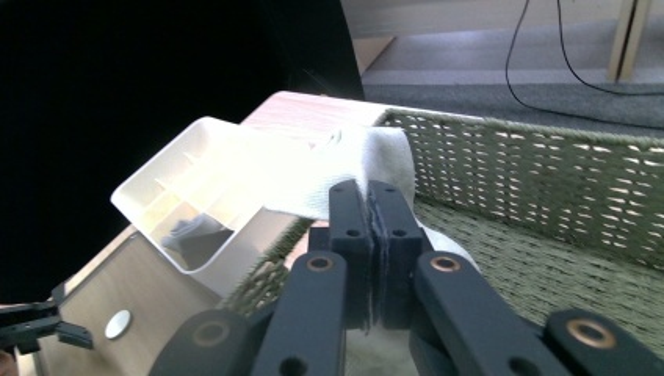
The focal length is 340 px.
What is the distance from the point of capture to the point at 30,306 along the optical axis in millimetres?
364

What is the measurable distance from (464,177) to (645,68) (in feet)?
4.517

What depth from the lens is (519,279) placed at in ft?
0.933

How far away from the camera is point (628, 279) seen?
0.255 meters

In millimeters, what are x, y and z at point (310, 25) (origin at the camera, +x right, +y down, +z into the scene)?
(-83, -653, 1376)

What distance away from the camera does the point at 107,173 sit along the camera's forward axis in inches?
45.78

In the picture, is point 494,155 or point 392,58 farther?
point 392,58

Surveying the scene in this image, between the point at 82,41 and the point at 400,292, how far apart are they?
132.3 centimetres

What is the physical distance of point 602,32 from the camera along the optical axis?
1363 mm

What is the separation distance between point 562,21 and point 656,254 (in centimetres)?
128.1

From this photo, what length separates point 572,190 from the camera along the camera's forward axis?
255 millimetres

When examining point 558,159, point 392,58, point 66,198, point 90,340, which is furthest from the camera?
point 392,58

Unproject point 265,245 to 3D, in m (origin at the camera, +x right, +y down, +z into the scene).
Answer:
(-0.074, 0.066, 0.384)

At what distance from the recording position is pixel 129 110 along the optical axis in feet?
3.828

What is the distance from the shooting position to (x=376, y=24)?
65.45 inches

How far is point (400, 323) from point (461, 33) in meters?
2.076

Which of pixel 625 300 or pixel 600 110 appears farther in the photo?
pixel 600 110

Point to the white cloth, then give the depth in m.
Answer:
[368, 152], 0.137 m
